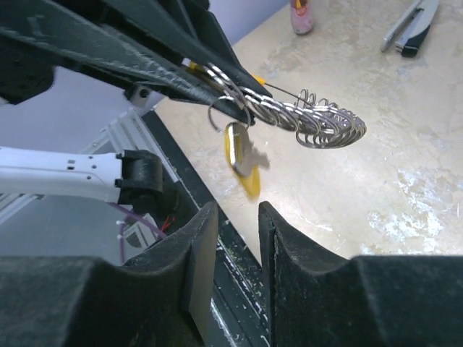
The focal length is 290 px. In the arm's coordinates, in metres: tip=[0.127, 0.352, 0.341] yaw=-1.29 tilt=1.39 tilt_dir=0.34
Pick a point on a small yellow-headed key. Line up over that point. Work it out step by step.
Small yellow-headed key: pixel (239, 144)
Spot straight below the gripper: (303, 284)
Error right in the picture ≈ 0.015 m (measured in the arm's xy plane; from this camera angle, the point appears left of the landing spot)
Error up in the picture ≈ 0.012 m
Picture right, in the arm's axes = (cos(yaw), sin(yaw)) = (cos(-1.29), sin(-1.29)) = (0.277, -0.961)
Picture up, in the arm's axes = (-sin(yaw), cos(yaw)) = (0.961, 0.277)
Move = error right · picture right + error up · picture up = 0.015 · (0.277, -0.961) + 0.012 · (0.961, 0.277) = (0.016, -0.011) m
New position = tip + move = (0.127, 0.352) + (0.016, -0.011) = (0.143, 0.341) m
Distance to move = √(0.016² + (-0.011)²) = 0.019 m
Lined up before moving (within 0.02 m)? 0.019 < 0.02, so yes
